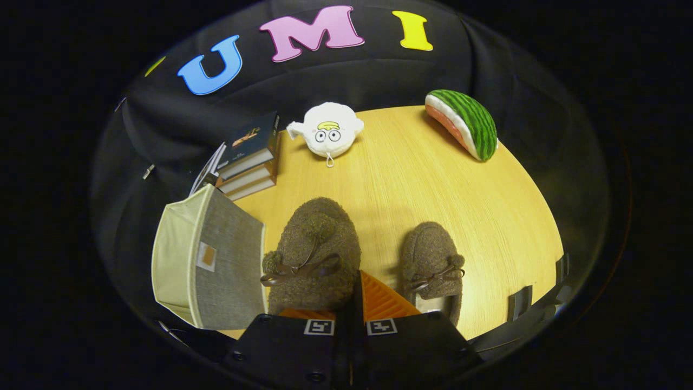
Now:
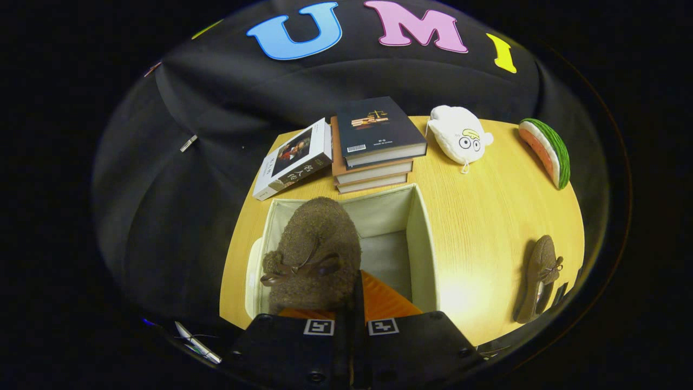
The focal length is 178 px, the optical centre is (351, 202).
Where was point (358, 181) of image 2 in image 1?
[236, 189]
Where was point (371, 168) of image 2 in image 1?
[237, 177]
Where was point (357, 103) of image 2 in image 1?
[249, 123]
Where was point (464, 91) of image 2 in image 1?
[368, 85]
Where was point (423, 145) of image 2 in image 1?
[267, 150]
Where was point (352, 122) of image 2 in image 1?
[233, 143]
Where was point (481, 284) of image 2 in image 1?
hidden
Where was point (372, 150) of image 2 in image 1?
[231, 163]
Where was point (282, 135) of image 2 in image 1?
hidden
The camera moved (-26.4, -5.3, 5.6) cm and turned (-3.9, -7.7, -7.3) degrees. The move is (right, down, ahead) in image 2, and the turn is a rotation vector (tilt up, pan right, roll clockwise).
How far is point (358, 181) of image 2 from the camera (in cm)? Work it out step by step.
Same point in image 1: (236, 189)
Lens distortion: too large to triangulate
Depth by eye ≈ 38.3 cm
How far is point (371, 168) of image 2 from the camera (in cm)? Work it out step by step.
Same point in image 1: (237, 177)
Lens distortion: too large to triangulate
Depth by eye ≈ 34.8 cm
